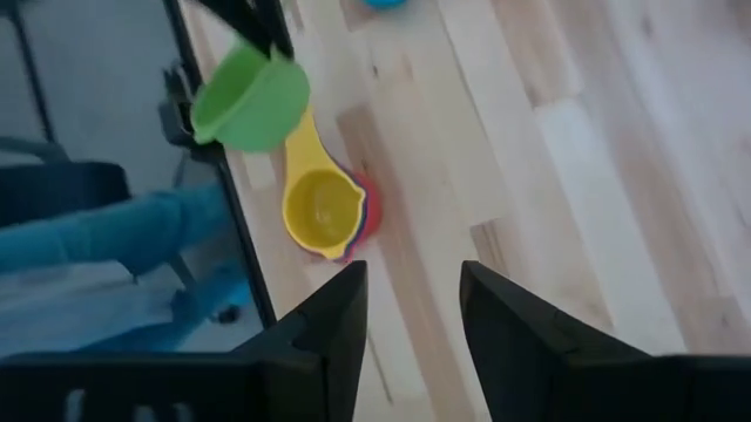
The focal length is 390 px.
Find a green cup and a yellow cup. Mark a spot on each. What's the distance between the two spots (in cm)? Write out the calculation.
Green cup: pixel (250, 96), depth ~ 20.0 cm
Yellow cup: pixel (319, 211), depth ~ 37.7 cm
Difference in the image plane ~ 5.9 cm
Depth difference = 37.7 - 20.0 = 17.7 cm
Distance = sqrt(difference in the image plane**2 + depth difference**2) = sqrt(5.9**2 + 17.7**2) = 18.7 cm
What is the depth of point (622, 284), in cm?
31.2
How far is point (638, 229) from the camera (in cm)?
30.8
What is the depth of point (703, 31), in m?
0.29
